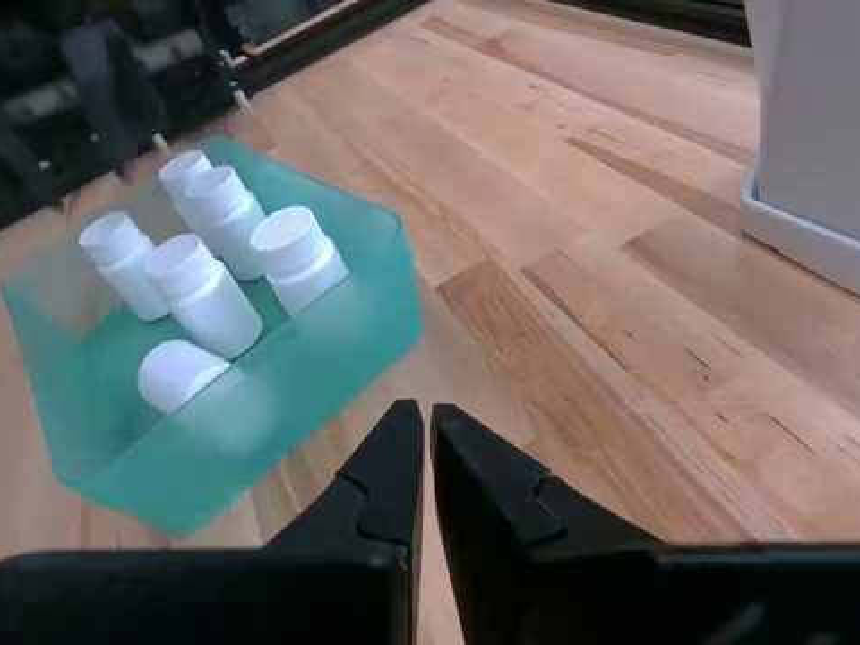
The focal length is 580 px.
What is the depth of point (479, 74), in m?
0.509
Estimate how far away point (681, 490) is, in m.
0.205
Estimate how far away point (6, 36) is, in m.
0.273
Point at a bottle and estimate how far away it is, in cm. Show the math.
Location: (210, 305)
Edges: (175, 319), (231, 276)
Size in the image = sqrt((231 - 175)^2 + (319 - 276)^2) = 71 px
Physical size ≈ 3.8 cm
Distance = focal length * physical size / size in the image = 580 * 3.8 / 71 = 31.0 cm
